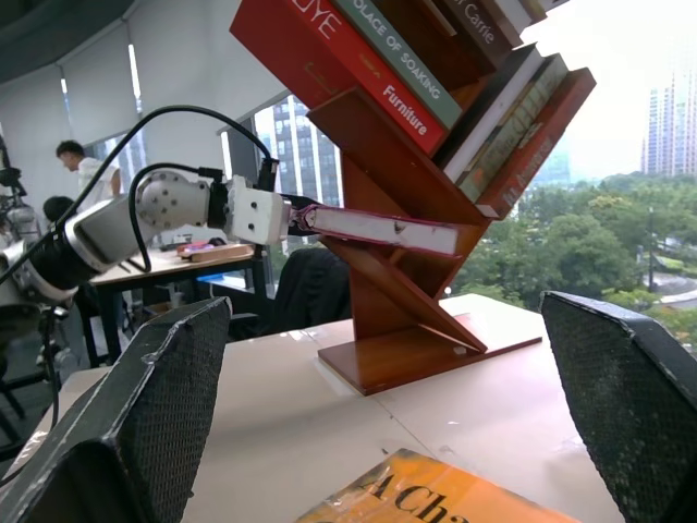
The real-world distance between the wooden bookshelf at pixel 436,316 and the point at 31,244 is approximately 17 inches.
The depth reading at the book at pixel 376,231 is 16 inches.
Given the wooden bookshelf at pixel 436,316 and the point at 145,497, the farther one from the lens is the wooden bookshelf at pixel 436,316.
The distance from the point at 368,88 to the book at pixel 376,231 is 5 inches.
